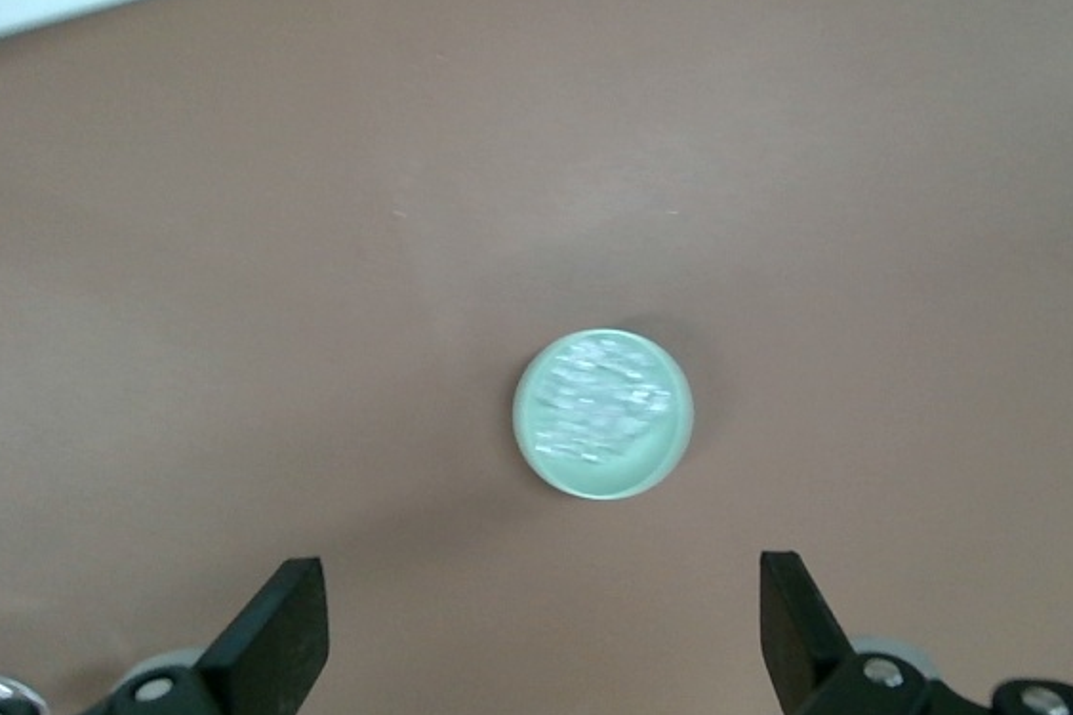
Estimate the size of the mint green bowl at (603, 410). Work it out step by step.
True size ≈ 14.3 cm
Opposite edges: (513, 413), (692, 413)
Apparent size = 692 - 513 = 179 px
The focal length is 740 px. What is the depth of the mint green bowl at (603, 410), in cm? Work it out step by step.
Distance = focal length · true size / apparent size = 740 · 14.3 / 179 = 59.1 cm
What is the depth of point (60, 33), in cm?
59.4
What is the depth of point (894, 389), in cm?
64.5
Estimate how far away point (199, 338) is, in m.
0.60
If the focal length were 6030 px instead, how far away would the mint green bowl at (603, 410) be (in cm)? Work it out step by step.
Distance = focal length · true size / apparent size = 6030 · 14.3 / 179 = 481.7 cm
